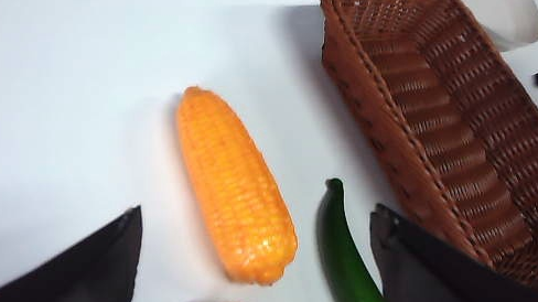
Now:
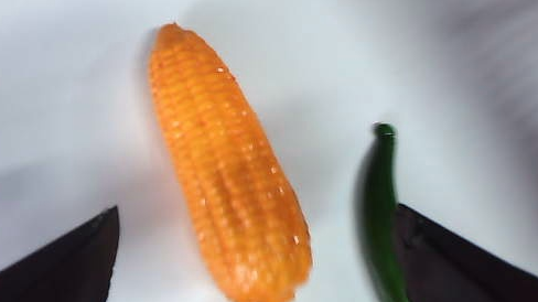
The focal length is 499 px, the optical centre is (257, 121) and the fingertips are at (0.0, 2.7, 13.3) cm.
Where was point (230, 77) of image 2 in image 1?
[238, 120]
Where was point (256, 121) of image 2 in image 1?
[256, 148]
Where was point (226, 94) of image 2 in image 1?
[238, 127]
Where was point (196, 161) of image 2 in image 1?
[217, 168]
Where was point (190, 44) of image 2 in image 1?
[211, 96]
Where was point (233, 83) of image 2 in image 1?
[240, 123]
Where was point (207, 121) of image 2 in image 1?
[226, 142]
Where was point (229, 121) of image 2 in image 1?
[241, 144]
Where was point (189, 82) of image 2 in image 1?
[213, 117]
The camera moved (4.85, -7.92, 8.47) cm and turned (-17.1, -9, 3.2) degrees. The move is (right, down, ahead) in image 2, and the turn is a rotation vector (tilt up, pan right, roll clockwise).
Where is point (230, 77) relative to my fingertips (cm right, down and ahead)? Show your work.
In image 1: (238, 120)
Lens distortion: small
With the camera's turn undone = (238, 120) rotated by (17.1, 9, -3.2) degrees = (314, -36)
Disparity in y = -36 - 77 = -113 px
Pixels from centre = -36 - 121 = -157 px
Depth = (focal length * move down - pixels from centre * move ahead) / disparity = (499 * (-7.92) - (-157) * 8.47) / (-113) = (-3952.08 - (-1329.79)) / (-113) = -2622.29 / (-113) = 23.2 cm
Right of the camera = (x - centre x) * depth / focal length = (230 - 257) * 23.2 / 499 = -1.3 cm
Down from the camera = (y - centre y) * depth / focal length = (77 - 121) * 23.2 / 499 = -2.0 cm
From the fingertips = (right, down, depth) - fingertips = (-1.3, -2.0, 23.2) - (0.0, 2.7, 13.3) = (-1.3, -4.7, 9.9) cm
Between the fingers? no
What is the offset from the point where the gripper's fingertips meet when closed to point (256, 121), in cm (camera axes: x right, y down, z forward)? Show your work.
In image 1: (256, 148)
Lens distortion: small
With the camera's turn undone = (256, 148) rotated by (17.1, 9, -3.2) degrees = (334, -7)
Disparity in y = -7 - 121 = -128 px
Pixels from centre = -7 - 121 = -128 px
Depth = (focal length * move down - pixels from centre * move ahead) / disparity = (499 * (-7.92) - (-128) * 8.47) / (-128) = (-3952.08 - (-1084.16)) / (-128) = -2867.92 / (-128) = 22.4 cm
Right of the camera = (x - centre x) * depth / focal length = (256 - 257) * 22.4 / 499 = 0.0 cm
Down from the camera = (y - centre y) * depth / focal length = (121 - 121) * 22.4 / 499 = 0.0 cm
From the fingertips = (right, down, depth) - fingertips = (0.0, 0.0, 22.4) - (0.0, 2.7, 13.3) = (0.0, -2.7, 9.1) cm
Between the fingers? no
